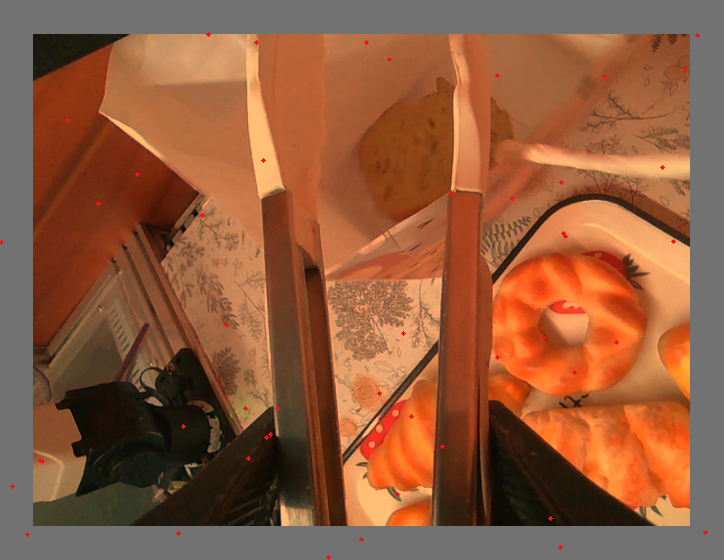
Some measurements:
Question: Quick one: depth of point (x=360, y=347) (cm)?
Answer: 42.1

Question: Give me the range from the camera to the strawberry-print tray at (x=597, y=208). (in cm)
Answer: 32.3

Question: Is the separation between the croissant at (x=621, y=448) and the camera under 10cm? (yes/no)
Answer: No

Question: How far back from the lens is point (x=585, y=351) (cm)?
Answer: 29.9

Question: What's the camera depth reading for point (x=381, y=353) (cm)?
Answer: 40.9

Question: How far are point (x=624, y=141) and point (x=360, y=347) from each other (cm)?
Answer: 28.3

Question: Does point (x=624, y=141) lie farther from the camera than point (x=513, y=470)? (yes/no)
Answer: Yes

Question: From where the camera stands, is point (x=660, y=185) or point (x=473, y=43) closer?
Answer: point (x=473, y=43)

